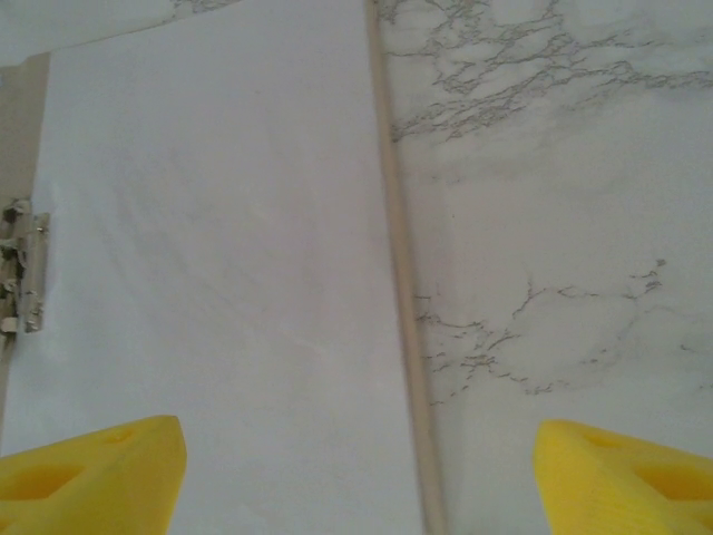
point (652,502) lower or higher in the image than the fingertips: lower
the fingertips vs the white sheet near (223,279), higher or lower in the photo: lower
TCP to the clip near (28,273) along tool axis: 15.5 centimeters
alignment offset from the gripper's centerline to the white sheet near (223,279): left: 7.0 centimeters and down: 2.6 centimeters
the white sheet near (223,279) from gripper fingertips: 15.1 centimeters
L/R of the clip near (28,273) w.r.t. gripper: left
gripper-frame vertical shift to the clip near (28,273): down: 3.4 centimeters
